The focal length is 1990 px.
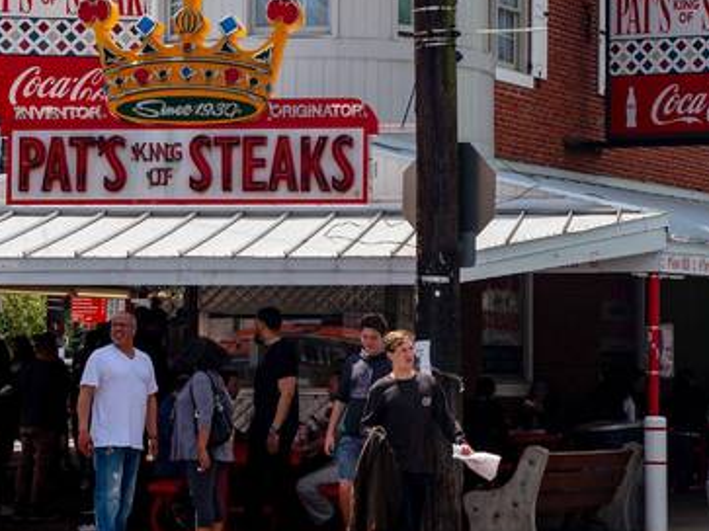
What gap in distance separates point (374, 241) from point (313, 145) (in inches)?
47.8

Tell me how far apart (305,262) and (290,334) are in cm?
490

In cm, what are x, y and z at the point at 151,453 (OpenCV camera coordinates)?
(-148, 138, 1457)

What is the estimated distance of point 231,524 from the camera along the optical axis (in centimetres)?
1661

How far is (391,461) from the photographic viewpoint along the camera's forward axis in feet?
41.6

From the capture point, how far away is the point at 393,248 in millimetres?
15663

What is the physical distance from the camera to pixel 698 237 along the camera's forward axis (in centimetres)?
1797

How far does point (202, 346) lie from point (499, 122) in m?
7.50

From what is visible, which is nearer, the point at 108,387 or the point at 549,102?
the point at 108,387

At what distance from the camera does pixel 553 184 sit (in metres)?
20.7

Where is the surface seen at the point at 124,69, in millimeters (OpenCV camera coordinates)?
(-2020, -1720, 17411)

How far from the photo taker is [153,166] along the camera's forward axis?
55.9ft

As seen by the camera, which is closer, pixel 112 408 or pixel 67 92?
pixel 112 408

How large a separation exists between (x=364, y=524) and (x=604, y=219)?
4559mm

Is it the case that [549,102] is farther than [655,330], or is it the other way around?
[549,102]

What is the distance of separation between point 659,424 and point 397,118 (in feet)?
16.3

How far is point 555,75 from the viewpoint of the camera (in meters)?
22.5

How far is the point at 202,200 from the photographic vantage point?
55.8 feet

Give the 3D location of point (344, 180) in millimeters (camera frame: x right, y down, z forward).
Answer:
(-83, -720, 16834)

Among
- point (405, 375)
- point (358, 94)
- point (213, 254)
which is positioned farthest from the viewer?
point (358, 94)

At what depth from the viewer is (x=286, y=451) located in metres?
15.0

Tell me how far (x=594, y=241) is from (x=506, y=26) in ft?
20.6

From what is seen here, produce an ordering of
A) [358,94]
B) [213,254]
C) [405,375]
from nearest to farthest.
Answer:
[405,375]
[213,254]
[358,94]
